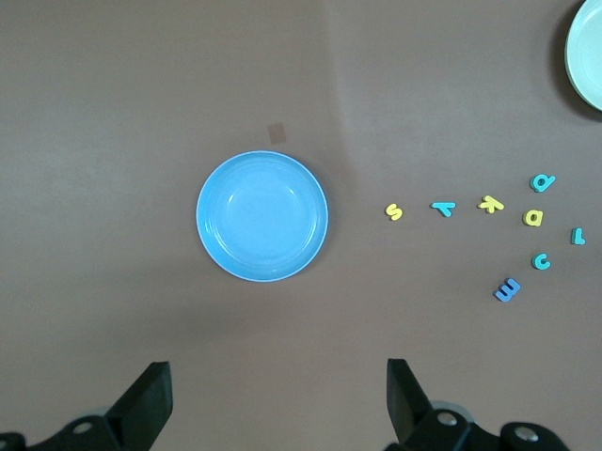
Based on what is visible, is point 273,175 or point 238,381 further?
point 238,381

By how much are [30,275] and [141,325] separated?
0.197 metres

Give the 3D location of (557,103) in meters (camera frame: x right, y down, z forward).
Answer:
(0.385, -0.192, 0.549)

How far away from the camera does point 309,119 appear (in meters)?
0.557

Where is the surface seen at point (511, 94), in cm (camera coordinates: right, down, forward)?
(31.5, -20.6, 54.9)

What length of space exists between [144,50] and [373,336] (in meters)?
0.573

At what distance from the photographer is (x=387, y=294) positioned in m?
0.585

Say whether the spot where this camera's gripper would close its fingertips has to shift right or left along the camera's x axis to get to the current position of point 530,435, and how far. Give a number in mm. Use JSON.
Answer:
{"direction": "right", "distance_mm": 69}

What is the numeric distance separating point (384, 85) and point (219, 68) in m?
0.251

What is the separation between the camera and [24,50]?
551 millimetres

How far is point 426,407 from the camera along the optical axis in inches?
4.52

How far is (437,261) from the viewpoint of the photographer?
0.578 m

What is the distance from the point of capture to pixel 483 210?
56.8 centimetres

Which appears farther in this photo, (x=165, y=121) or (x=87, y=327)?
(x=87, y=327)

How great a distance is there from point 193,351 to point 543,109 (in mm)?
671

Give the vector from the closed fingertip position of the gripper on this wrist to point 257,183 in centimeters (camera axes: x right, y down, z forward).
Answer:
(-6.2, -13.3, 39.9)

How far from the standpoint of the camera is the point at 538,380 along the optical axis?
597 mm

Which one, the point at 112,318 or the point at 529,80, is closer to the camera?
the point at 529,80

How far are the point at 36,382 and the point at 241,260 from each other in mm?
412

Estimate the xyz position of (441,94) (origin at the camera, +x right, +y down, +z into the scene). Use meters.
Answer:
(0.209, -0.205, 0.550)

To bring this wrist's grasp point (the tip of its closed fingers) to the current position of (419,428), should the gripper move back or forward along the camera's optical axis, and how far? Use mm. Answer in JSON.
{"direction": "back", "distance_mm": 62}

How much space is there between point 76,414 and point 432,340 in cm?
61.1

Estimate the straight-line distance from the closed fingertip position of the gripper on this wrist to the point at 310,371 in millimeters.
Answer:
470

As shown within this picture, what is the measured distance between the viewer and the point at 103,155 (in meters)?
0.567

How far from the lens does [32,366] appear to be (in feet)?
1.989
